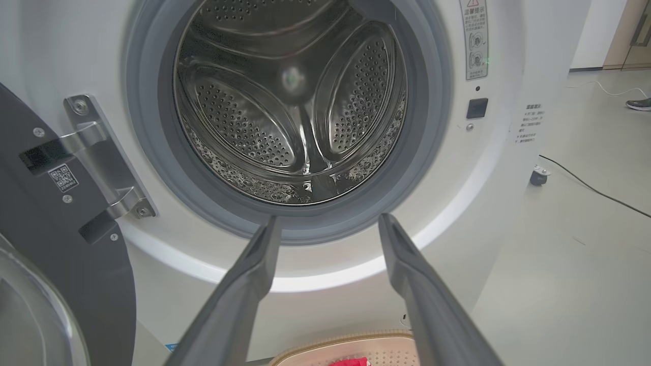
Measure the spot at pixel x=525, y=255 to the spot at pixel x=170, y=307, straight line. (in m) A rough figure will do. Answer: ~0.80 metres
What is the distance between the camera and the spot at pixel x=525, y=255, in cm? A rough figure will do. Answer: Close to 64 centimetres.
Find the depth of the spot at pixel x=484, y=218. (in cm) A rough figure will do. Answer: The spot at pixel x=484, y=218 sits about 33 centimetres away.
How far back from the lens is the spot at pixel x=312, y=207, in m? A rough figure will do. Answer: Somewhere near 0.37 metres.
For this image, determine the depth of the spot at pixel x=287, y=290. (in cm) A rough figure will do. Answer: Around 35 centimetres.
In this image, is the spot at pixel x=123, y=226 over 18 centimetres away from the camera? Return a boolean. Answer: True
